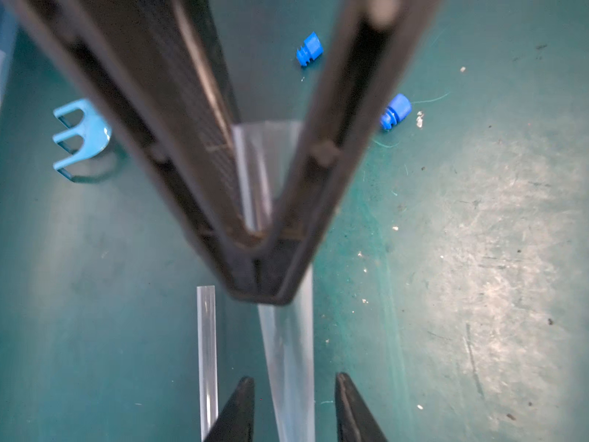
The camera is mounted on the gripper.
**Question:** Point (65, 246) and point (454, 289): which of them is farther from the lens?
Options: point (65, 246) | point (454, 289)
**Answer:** point (65, 246)

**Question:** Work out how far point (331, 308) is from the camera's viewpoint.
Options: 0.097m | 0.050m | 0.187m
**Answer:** 0.187m

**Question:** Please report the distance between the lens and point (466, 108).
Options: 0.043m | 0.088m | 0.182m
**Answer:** 0.182m

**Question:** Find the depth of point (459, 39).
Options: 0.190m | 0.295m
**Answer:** 0.190m

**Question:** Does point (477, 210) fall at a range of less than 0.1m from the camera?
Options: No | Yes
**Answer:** No

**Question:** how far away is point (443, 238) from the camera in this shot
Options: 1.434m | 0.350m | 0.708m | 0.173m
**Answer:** 0.173m

